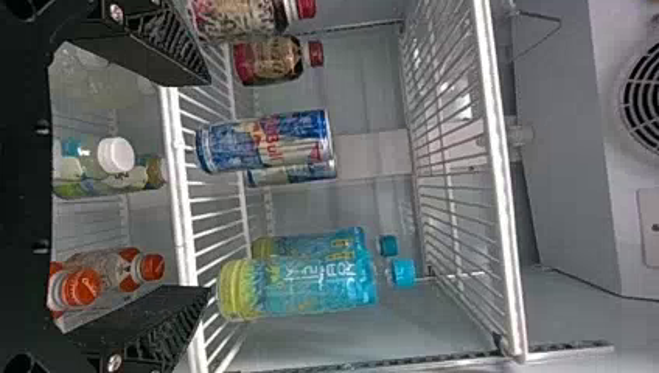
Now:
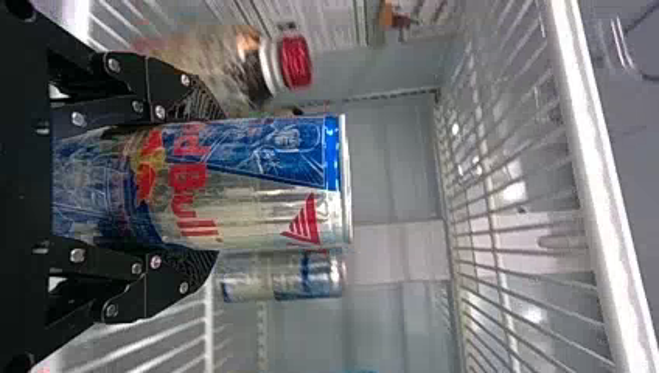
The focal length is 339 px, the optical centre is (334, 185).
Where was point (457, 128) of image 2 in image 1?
[417, 53]
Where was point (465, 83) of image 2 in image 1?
[423, 16]
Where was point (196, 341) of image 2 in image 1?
[237, 209]
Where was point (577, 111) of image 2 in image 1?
[477, 34]
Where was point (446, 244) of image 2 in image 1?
[409, 146]
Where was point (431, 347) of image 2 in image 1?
[397, 223]
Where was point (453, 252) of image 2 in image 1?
[413, 151]
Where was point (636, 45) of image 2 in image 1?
out of view
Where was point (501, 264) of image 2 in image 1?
[444, 145]
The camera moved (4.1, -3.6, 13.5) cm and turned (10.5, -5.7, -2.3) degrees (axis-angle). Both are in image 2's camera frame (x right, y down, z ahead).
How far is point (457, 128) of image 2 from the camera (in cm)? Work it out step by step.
In image 1: (417, 53)
Lens distortion: small
With the camera's turn undone = (417, 53) rotated by (-10.5, 5.7, 2.3) degrees = (452, 122)
Disparity in y = 122 - 128 = -6 px, too small to triangulate
Depth by eye ≈ 41.8 cm
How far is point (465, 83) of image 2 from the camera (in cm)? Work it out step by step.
In image 1: (423, 16)
Lens distortion: small
With the camera's turn undone = (423, 16) rotated by (-10.5, 5.7, 2.3) degrees = (458, 88)
Disparity in x = 458 - 465 = -7 px, too small to triangulate
Depth by eye ≈ 35.9 cm
